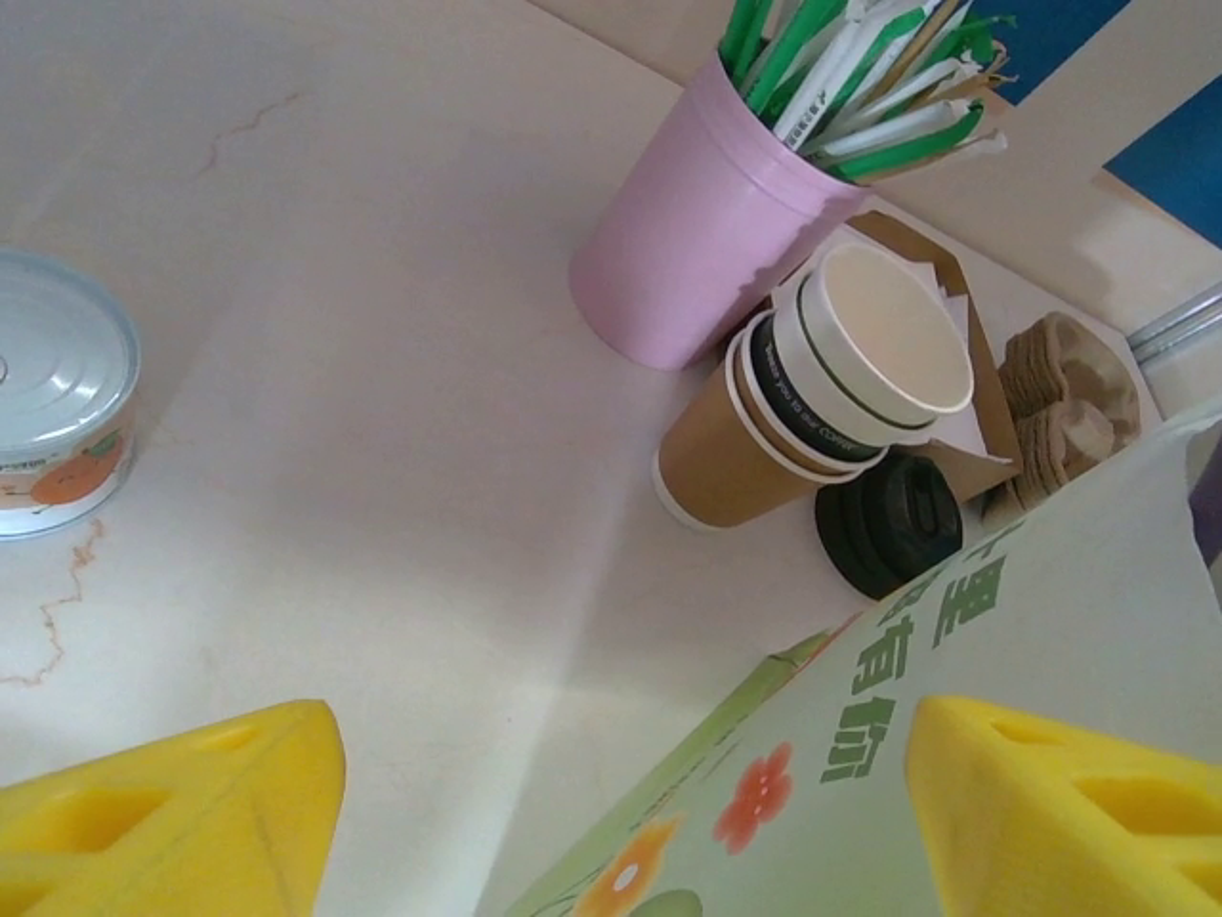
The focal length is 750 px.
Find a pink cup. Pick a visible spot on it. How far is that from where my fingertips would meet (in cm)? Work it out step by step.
Where the fingertips would meet: pixel (624, 737), depth ≈ 9.4 cm
Pink cup: pixel (718, 211), depth ≈ 36.5 cm
Ahead = object depth - fingertip depth = 36.5 - 9.4 = 27.1 cm
Right of the fingertips ≈ 5.0 cm
Down from the fingertips ≈ -15.5 cm
Straight-line distance = sqrt(ahead^2 + right^2 + down^2) = sqrt(27.1^2 + 5.0^2 + (-15.5)^2) = 31.6 cm
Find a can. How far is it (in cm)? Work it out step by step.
Location: (69, 344)
Edges: (69, 270), (69, 522)
Size in the image = 522 - 270 = 252 px
Actual size ≈ 8.7 cm
Depth = focal length * actual size / size in the image = 750 * 8.7 / 252 = 25.9 cm
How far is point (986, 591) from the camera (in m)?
0.17
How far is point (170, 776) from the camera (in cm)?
7.2
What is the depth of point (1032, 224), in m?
0.77
